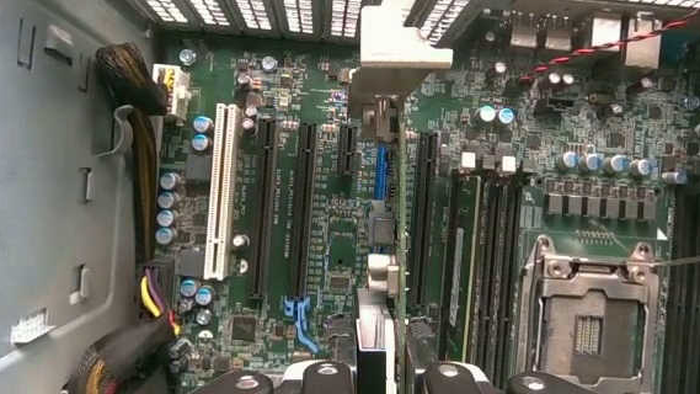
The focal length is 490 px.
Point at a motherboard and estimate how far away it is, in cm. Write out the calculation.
Location: (544, 177)
Opposite edges: (163, 209), (676, 231)
Size in pixels = sqrt((676 - 163)**2 + (231 - 209)**2) = 513 px
Real size ~ 27.2 cm
Distance from the camera = focal length * real size / size in pixels = 490 * 27.2 / 513 = 26.0 cm
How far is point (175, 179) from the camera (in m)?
0.240
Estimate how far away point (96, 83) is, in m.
0.191
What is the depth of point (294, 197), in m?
0.249
